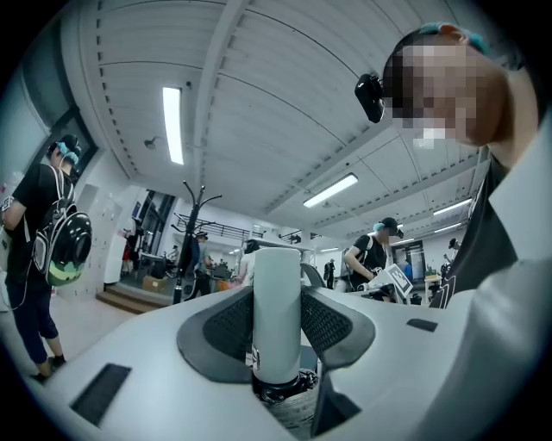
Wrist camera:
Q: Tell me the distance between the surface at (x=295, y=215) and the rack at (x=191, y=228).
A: 349.1 centimetres
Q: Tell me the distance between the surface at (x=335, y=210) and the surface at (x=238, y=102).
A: 335.2 centimetres
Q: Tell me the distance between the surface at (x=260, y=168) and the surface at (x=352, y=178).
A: 157.8 centimetres
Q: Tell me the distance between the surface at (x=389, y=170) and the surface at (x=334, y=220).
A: 229.6 centimetres
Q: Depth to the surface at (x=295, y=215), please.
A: 408.1 centimetres
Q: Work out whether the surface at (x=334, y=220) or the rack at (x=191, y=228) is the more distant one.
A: the surface at (x=334, y=220)
